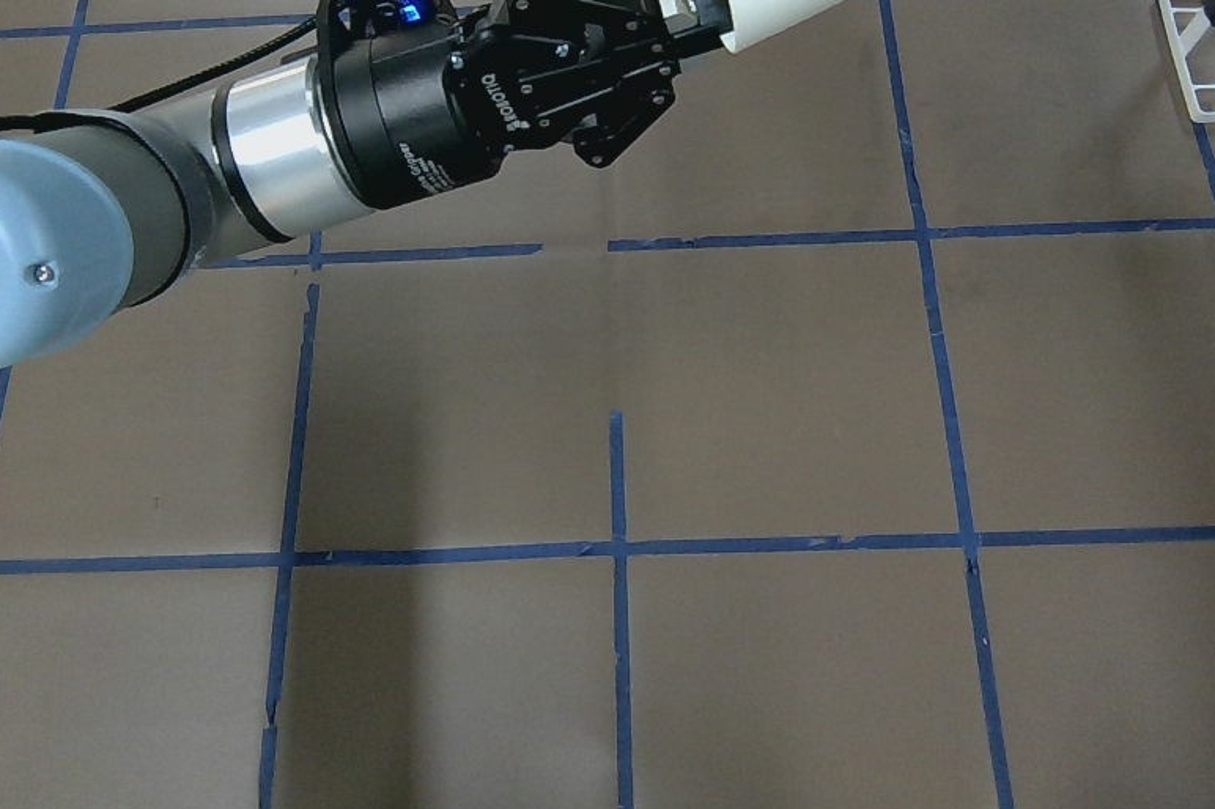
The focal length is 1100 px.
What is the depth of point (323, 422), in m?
0.84
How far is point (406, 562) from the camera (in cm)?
78.9
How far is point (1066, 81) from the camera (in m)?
0.92
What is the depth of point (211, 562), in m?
0.80
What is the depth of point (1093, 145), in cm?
89.9
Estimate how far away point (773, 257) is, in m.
0.87
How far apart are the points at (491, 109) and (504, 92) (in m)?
0.01
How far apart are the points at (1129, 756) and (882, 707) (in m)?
0.16
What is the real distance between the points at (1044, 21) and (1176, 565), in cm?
45.8
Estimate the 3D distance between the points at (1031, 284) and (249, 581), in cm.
62.7
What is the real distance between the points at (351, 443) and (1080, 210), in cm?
59.8
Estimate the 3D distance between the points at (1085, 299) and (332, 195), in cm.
61.4
